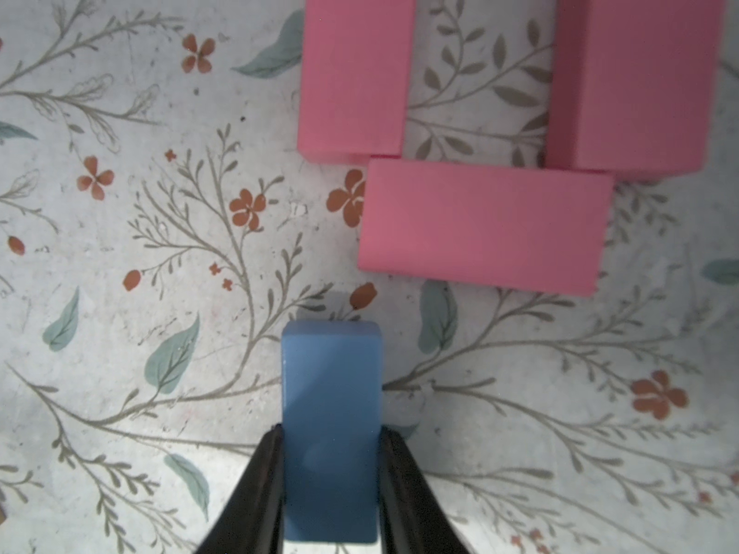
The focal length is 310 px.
So which is further, pixel (479, 184) or pixel (394, 336)?
pixel (394, 336)
Pixel (69, 428): less than 50 mm from camera? True or false?
False.
What depth would a depth sensor at the camera report for pixel (132, 285)? (in millimetres) Number only.
103
Estimate depth: pixel (93, 161). (in millimetres) Number only.
99
Compute the depth of pixel (176, 33) in camera coordinates. (in millimetres) Number only.
95
How far is it from pixel (479, 184) over to pixel (69, 428)? (in millimetres) Number only.
167
What is the depth value of pixel (70, 186)? (in millimetres) Number only.
100
